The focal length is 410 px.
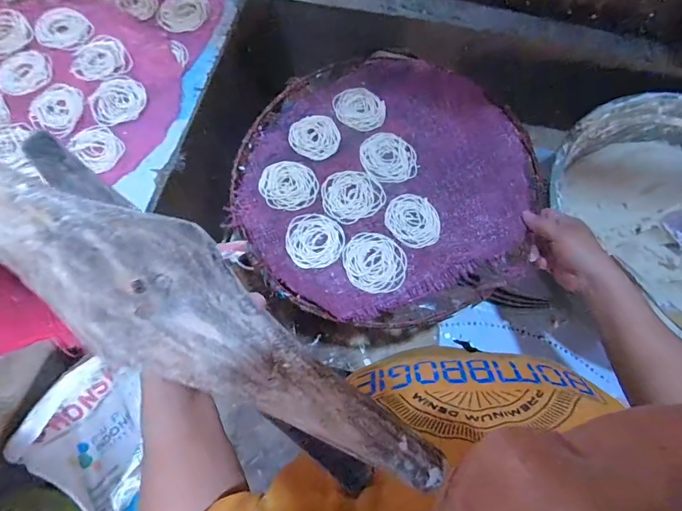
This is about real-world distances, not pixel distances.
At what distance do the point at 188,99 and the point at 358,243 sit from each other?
0.297m

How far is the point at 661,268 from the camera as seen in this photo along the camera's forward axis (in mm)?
574

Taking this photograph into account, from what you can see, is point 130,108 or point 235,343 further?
point 130,108

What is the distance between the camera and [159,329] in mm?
187

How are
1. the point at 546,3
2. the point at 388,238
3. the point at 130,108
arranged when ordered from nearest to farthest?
the point at 388,238
the point at 130,108
the point at 546,3

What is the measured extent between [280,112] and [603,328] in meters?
0.489

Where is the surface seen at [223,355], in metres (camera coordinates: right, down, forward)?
(-0.052, 0.045, 0.188)

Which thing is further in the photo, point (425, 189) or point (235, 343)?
point (425, 189)

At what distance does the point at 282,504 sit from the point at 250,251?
302 millimetres

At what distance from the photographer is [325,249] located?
0.493m

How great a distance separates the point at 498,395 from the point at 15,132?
631mm

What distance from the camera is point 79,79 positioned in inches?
22.25

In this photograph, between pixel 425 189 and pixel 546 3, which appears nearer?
pixel 425 189

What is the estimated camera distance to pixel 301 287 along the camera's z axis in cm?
48.1

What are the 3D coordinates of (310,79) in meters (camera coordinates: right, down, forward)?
(-0.042, -0.251, 0.585)

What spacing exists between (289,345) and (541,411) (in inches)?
8.77

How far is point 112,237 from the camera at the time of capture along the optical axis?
0.192 m

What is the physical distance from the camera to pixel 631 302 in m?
0.411

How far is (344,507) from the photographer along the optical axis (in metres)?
0.243

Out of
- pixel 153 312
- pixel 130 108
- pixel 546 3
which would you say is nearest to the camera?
pixel 153 312

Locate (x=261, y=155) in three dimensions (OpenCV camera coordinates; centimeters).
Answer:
(-10.2, -13.2, 54.6)

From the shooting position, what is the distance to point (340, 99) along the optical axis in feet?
1.860

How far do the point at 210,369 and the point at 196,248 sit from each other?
5.7 cm
